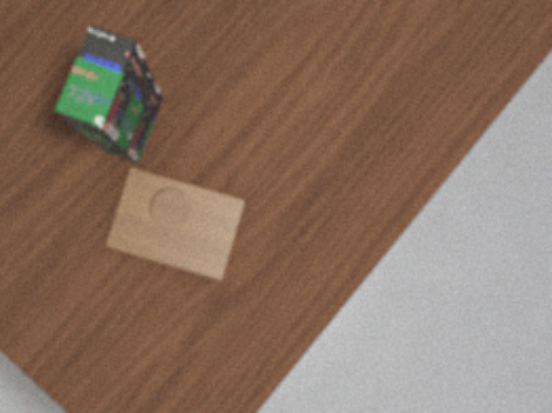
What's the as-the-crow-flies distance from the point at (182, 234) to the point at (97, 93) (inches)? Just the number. 10
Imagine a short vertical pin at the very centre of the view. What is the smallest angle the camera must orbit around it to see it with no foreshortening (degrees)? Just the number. 85
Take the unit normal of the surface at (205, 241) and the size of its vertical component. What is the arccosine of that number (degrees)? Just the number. 0
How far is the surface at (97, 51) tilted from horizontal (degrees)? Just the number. 0
